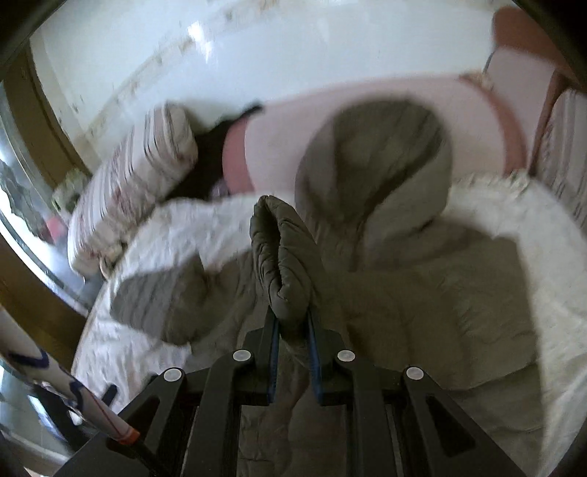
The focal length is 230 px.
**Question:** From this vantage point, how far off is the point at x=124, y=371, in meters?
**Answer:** It's 0.343 m away.

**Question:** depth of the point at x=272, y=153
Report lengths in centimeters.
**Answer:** Roughly 47.0 cm.

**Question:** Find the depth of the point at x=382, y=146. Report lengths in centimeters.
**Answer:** The depth is 35.0 cm.

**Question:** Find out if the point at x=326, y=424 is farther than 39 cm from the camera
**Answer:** no

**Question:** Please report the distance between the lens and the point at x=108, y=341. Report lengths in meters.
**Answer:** Approximately 0.421 m.

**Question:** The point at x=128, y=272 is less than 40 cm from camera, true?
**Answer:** no

